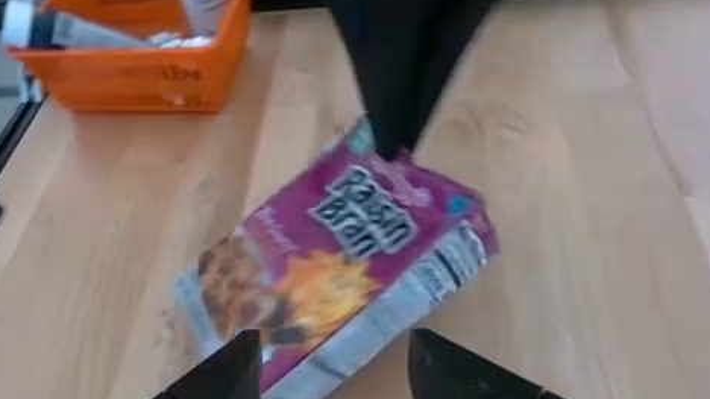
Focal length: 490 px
> Which border of the image, left or right, is nearer to the small bottle near (35,28)?
left
> The small bottle near (35,28) sits toward which compass direction, west or east, if this photo was taken with the camera level and looking south?
east
